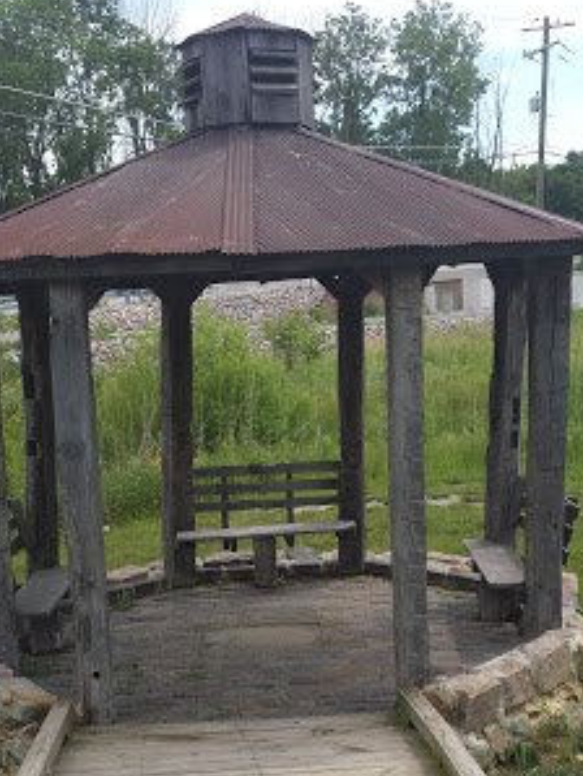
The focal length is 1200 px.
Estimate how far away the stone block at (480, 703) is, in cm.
610.2
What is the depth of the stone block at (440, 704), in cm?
606.6
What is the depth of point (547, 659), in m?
6.594
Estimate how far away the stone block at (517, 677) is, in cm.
634.8
